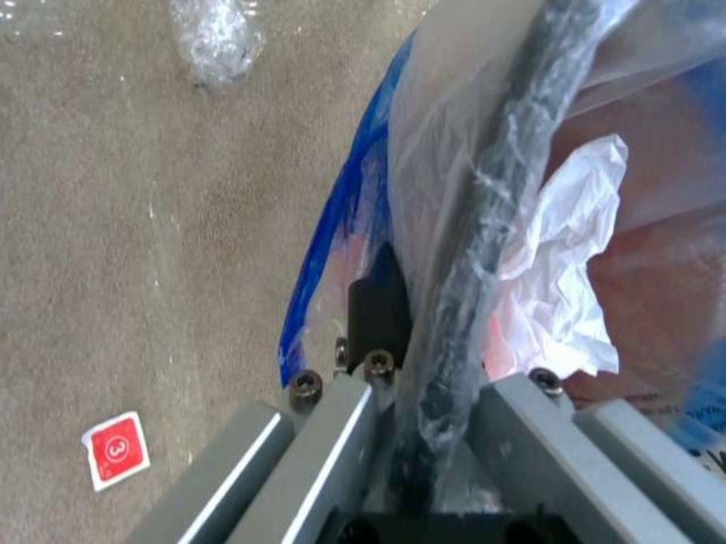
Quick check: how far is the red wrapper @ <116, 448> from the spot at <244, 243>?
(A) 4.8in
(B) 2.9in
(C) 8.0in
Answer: (C) 8.0in
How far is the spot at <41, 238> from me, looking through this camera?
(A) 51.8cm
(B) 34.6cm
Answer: (B) 34.6cm
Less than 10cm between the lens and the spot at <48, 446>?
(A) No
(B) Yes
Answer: (A) No
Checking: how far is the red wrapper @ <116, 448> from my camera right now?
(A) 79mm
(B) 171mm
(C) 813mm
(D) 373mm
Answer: (D) 373mm
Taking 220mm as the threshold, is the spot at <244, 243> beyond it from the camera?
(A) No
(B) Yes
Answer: (B) Yes
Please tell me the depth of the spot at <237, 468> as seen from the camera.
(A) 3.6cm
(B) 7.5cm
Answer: (B) 7.5cm
